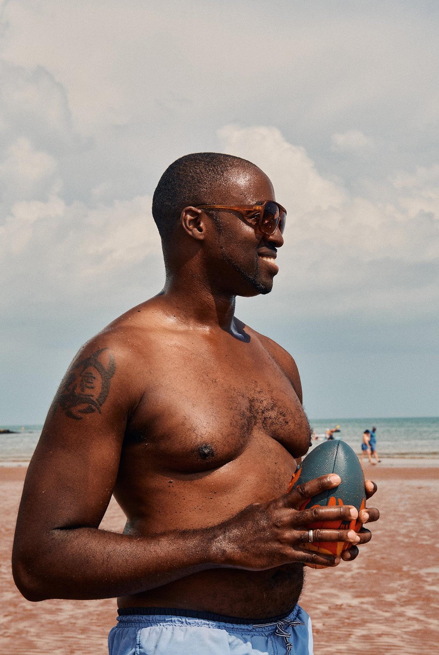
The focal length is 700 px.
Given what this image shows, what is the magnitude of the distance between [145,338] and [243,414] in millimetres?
496

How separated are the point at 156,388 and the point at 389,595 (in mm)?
7672

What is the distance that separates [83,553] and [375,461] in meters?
31.7

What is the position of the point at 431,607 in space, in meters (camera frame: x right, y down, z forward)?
(2.59, 3.42, 8.57)

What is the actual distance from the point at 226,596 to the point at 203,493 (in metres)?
0.37

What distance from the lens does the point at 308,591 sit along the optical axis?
9508mm

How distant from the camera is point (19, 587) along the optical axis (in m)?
2.38

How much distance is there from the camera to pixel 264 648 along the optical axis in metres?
2.58

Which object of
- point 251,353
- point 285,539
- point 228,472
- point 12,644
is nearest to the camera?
point 285,539

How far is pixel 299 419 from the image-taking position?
3.11m

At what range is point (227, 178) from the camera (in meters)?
3.10

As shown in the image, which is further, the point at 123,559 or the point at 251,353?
the point at 251,353

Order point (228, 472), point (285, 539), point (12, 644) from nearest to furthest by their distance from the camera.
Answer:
point (285, 539) < point (228, 472) < point (12, 644)

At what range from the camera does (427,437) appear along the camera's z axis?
215ft

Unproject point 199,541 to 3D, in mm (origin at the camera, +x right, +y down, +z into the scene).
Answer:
(-66, 714, 2344)

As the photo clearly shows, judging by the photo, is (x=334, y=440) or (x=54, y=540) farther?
(x=334, y=440)

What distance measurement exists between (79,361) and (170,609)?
3.10 ft

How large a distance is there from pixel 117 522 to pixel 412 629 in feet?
28.6

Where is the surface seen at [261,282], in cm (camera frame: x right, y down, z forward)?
(18, -19, 303)

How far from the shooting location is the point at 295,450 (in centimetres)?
308

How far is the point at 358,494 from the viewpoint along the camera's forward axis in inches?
104

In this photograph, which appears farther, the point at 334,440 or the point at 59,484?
the point at 334,440

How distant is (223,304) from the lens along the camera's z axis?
125 inches
